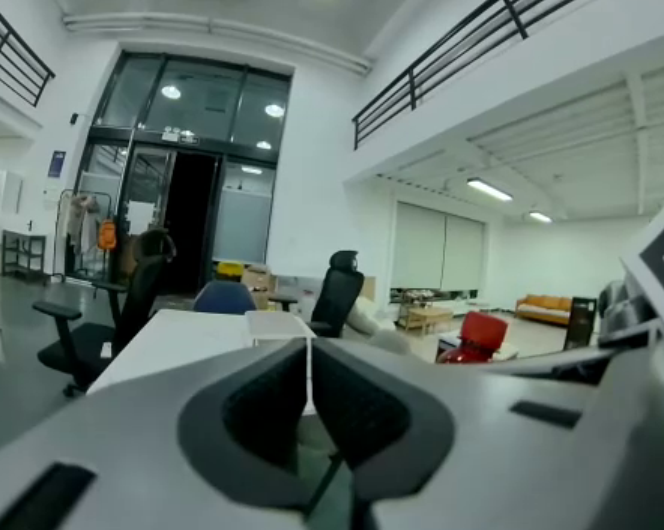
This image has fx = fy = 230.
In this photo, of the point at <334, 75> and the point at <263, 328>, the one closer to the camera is the point at <263, 328>.
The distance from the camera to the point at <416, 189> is four hundred fifty-nine centimetres.
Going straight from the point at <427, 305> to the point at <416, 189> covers two hundred forty-two centimetres.
